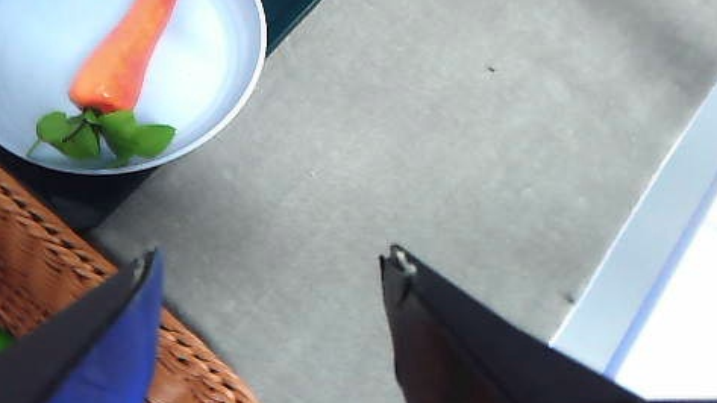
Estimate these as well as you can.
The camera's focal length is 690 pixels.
**If the gripper is at the image centre, which way, right or left, must it move in the image to reach the red-orange carrot?**
left

**In a per-half count of items, which half's total, right or left, does the red-orange carrot add to?**
left

**As a diptych made by cutting this image in two, which panel shows the part of the pale blue plate at <21, 11>, left or right?**
left

**A hand reaching in from which edge of the photo is more likely to knock the pale blue plate at <21, 11>, right or left?**
left

